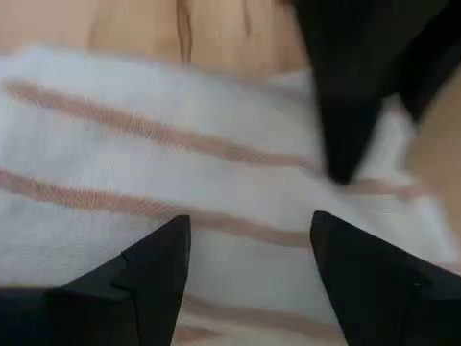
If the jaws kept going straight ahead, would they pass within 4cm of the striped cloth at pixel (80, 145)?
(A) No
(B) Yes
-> A
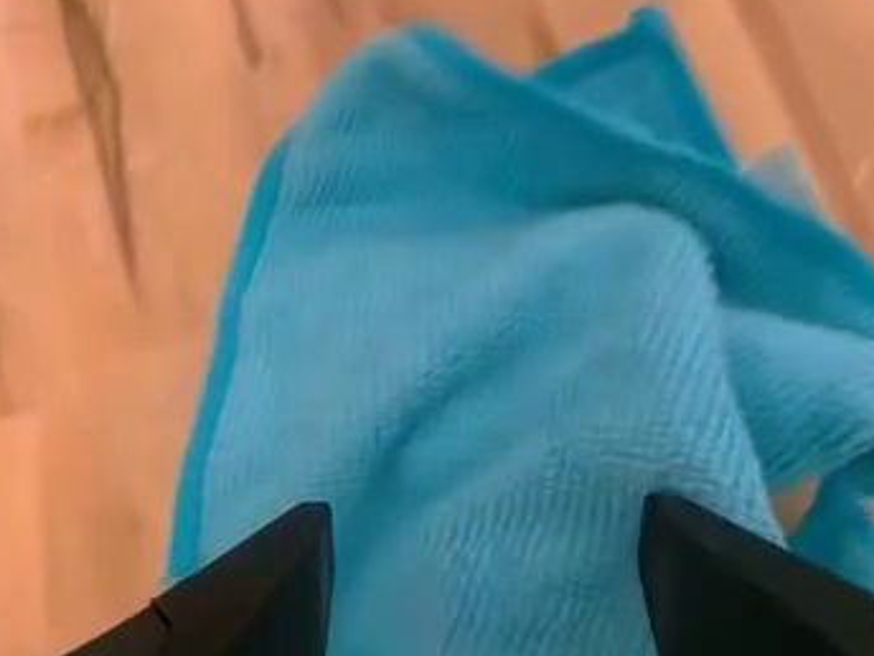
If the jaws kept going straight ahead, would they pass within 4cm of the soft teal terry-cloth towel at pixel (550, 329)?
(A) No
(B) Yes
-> B
